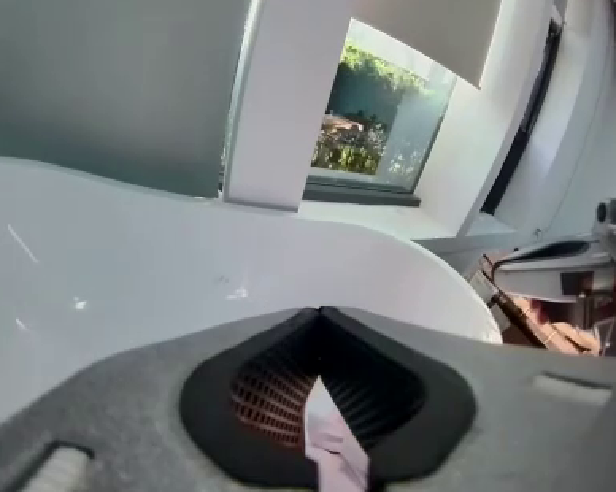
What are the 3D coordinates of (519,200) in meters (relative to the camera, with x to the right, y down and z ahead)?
(1.540, -0.256, 1.371)

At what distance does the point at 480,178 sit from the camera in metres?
0.896

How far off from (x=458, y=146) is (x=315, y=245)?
89.2 centimetres

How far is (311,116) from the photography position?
1.715 ft

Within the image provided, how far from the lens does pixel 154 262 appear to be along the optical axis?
0.553 meters

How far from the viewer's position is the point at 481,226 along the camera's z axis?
4.236ft

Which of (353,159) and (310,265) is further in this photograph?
(353,159)

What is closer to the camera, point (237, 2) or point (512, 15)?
point (237, 2)

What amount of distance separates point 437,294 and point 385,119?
31.70 inches

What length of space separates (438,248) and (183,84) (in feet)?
3.863

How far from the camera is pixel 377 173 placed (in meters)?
1.172

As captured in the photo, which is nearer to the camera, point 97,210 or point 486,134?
point 97,210

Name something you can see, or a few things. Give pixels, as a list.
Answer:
- cloth (338, 476)

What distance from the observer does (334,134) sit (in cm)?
95.7

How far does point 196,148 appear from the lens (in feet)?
2.056

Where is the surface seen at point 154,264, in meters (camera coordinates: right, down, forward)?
(-0.378, 0.058, 0.555)

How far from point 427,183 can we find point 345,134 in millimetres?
558

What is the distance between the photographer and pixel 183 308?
0.646 m
